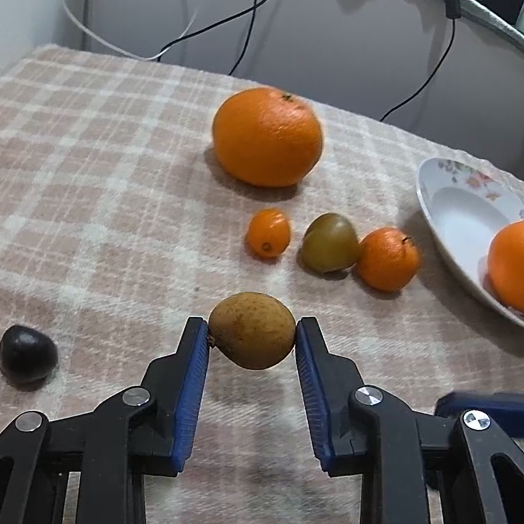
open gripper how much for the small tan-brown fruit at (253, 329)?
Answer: 0.028 m
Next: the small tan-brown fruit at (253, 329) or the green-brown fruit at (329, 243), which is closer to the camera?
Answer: The small tan-brown fruit
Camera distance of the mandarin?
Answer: 0.190 m
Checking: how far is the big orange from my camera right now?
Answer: 0.208 m
